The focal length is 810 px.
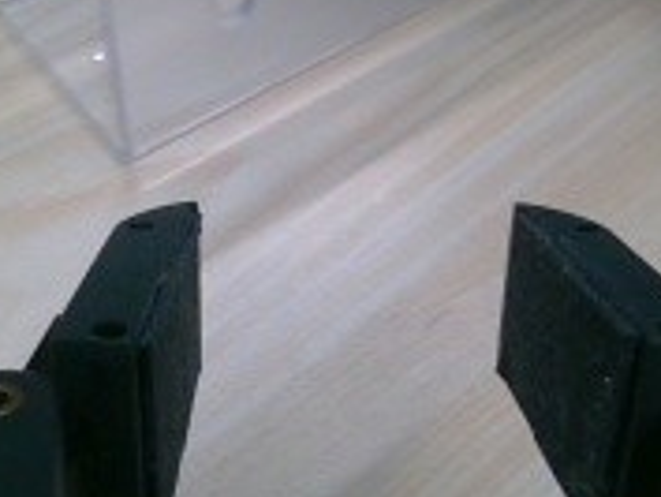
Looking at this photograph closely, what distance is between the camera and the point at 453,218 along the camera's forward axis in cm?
18.2

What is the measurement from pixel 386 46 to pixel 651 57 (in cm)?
7.1

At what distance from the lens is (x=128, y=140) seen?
0.175 meters

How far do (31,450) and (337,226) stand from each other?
11.9 cm

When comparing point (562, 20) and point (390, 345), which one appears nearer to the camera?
point (390, 345)

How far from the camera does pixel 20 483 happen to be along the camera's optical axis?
0.196 feet

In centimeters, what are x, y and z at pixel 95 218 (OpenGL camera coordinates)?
(-5.1, 0.6, -17.2)

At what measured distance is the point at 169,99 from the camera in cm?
17.6

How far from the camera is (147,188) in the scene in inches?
7.01

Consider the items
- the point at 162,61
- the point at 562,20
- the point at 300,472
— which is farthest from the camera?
the point at 562,20

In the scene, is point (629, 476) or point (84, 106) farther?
point (84, 106)

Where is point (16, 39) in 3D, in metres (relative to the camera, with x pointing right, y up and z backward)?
(-0.079, 0.052, -0.200)

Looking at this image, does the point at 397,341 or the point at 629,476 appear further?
the point at 397,341

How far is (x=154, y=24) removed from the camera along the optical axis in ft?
0.513

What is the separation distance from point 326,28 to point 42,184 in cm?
7.6

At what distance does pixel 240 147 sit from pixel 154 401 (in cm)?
11.7

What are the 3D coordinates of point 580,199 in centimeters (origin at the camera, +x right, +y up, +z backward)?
(5.7, 1.1, -18.9)

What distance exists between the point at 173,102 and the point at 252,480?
84 mm

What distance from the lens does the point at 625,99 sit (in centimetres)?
20.9

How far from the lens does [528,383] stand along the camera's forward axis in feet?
0.337

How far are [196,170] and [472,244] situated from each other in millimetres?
64

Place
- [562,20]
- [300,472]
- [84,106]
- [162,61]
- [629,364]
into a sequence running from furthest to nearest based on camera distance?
[562,20]
[84,106]
[162,61]
[300,472]
[629,364]

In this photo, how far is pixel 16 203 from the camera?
0.172 m
